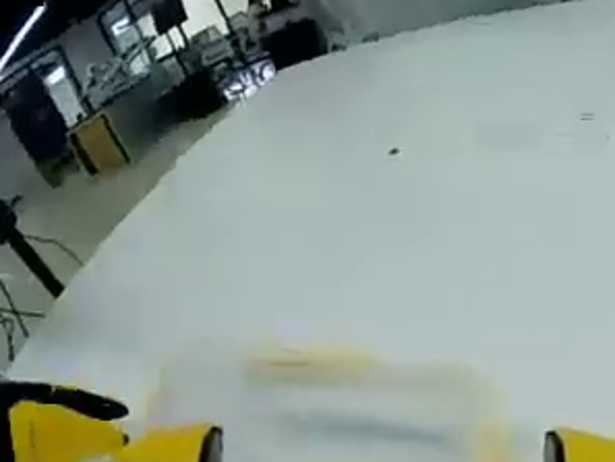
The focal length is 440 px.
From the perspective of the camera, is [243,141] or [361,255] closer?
[361,255]

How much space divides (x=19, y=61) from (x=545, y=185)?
22.276 ft

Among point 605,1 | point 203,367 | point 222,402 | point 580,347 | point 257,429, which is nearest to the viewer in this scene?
point 580,347

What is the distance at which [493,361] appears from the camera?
0.224m

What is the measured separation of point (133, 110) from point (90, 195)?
1086 millimetres

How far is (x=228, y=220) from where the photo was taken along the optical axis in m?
0.529

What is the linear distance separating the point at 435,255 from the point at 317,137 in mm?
345

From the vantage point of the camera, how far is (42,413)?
5.66 inches

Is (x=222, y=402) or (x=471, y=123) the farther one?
(x=471, y=123)

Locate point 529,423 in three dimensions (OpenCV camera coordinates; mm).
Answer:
(108, 99, 185)

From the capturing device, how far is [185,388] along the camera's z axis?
32.5 centimetres

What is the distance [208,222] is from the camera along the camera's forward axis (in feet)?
1.797

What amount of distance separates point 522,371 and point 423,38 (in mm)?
831

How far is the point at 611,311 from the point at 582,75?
0.374m

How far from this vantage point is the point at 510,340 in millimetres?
229

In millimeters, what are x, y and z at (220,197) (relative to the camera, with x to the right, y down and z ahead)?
(-121, -45, 596)

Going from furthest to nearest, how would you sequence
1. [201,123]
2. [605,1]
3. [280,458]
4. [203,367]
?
1. [201,123]
2. [605,1]
3. [203,367]
4. [280,458]

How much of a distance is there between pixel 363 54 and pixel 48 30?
6363 millimetres

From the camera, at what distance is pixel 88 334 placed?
471 mm

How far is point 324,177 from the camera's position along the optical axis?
0.504 metres

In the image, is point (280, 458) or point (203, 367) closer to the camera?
point (280, 458)

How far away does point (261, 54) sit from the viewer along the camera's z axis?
4.948m

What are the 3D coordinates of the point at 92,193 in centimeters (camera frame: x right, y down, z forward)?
(-243.4, -39.9, 448.6)
